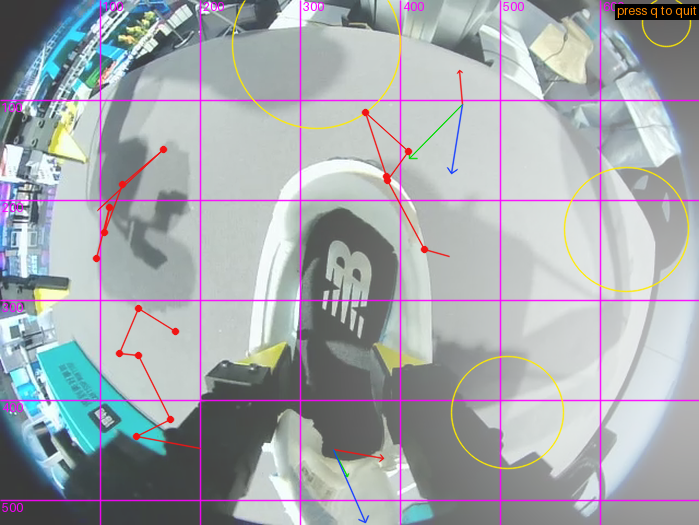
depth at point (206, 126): 185 mm
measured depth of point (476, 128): 169 mm
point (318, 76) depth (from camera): 175 mm
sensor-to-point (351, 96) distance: 175 mm
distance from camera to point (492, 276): 175 mm
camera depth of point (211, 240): 190 mm
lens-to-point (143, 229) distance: 195 mm
